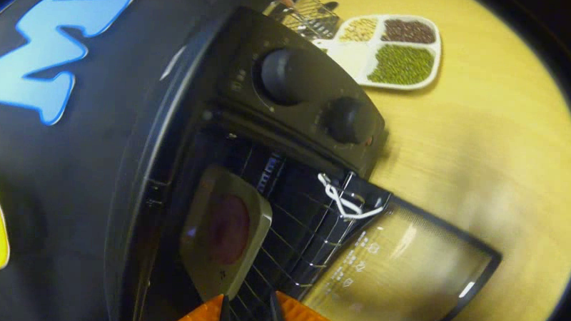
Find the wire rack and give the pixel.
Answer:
[297,240]

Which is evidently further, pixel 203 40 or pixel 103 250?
pixel 103 250

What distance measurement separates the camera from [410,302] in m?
0.141

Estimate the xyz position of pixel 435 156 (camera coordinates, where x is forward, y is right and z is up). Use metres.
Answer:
(0.175, 0.136, 0.012)

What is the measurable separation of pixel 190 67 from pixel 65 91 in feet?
1.248

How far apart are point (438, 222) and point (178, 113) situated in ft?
0.669

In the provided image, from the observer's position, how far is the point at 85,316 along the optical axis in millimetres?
264

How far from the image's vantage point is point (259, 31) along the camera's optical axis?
106mm

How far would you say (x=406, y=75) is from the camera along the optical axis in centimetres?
20.3

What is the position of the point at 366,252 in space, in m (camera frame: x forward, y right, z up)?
(0.191, 0.080, -0.092)

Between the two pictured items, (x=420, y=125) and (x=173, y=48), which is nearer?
(x=420, y=125)

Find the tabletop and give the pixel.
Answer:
[490,148]

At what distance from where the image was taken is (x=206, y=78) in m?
0.100

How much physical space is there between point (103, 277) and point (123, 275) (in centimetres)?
44.8

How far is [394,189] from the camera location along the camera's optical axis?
0.639 ft

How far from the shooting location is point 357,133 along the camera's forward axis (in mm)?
149

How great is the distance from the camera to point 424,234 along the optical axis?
16.0 centimetres

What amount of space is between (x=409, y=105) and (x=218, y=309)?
255 millimetres

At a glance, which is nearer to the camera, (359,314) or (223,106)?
(223,106)

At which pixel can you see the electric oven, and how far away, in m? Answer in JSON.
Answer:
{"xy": [283, 126], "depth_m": 0.131}
